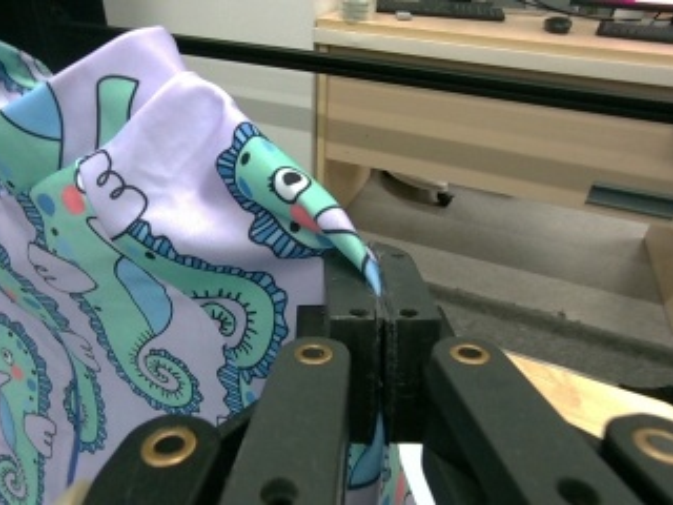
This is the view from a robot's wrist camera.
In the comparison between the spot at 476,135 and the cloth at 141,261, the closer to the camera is the cloth at 141,261.
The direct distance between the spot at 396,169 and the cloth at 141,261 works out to 133.6 cm.
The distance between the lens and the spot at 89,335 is 17.0 cm.
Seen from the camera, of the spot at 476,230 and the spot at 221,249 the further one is the spot at 476,230.
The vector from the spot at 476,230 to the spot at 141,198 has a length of 173.2 cm.
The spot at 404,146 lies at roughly 137.5 cm from the camera.
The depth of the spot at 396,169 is 142.8 cm.
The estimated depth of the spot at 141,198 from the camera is 13.0 cm.
